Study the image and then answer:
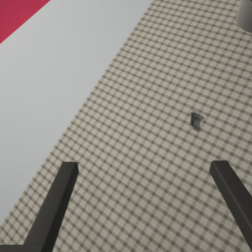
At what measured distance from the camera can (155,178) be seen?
202 millimetres

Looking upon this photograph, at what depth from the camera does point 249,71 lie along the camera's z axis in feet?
0.700

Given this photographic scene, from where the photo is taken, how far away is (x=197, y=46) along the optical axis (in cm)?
23.9

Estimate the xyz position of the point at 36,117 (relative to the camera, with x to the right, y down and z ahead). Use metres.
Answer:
(-0.124, -0.012, 0.267)

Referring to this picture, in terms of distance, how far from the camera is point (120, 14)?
289 millimetres

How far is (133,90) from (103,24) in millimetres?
127

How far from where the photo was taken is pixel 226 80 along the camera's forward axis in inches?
8.53

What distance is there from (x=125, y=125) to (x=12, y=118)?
0.169m

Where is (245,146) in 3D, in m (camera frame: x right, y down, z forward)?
(0.118, 0.020, 0.191)

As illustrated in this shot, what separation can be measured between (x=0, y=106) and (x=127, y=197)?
23.4 cm

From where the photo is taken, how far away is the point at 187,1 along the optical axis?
0.869 ft

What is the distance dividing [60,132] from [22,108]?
0.078m

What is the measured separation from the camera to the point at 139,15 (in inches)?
10.99

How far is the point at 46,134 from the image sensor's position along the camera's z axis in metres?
0.254

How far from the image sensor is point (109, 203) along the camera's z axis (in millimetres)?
206

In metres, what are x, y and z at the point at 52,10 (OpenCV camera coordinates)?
(-0.126, -0.199, 0.331)

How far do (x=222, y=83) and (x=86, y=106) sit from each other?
0.164 m
